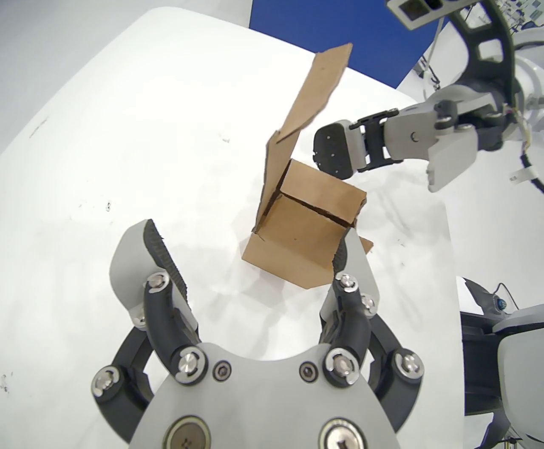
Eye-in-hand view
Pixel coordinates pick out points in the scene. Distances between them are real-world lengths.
distance between the spot at (225,178) and the spot at (395,318) ... 10.4 in.
the spot at (395,318) range from camera ... 9.2 in.
camera range to the spot at (429,338) ... 9.2 in.
nearer of the spot at (104,113) and the spot at (233,287) ... The spot at (233,287).
the spot at (83,33) z-depth ... 49.4 in.
the spot at (225,178) depth value ... 9.9 in.
the spot at (249,98) depth from viewpoint ... 12.3 in.
